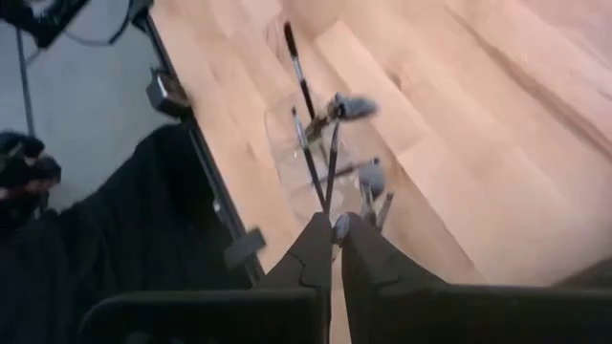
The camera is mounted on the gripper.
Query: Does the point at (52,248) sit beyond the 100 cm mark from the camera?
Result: nope
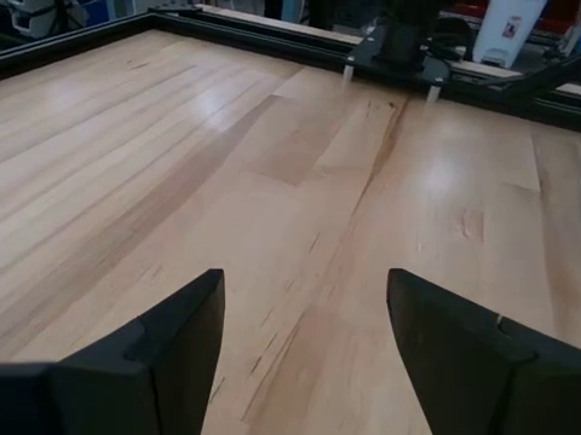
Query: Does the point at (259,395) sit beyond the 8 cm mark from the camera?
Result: yep
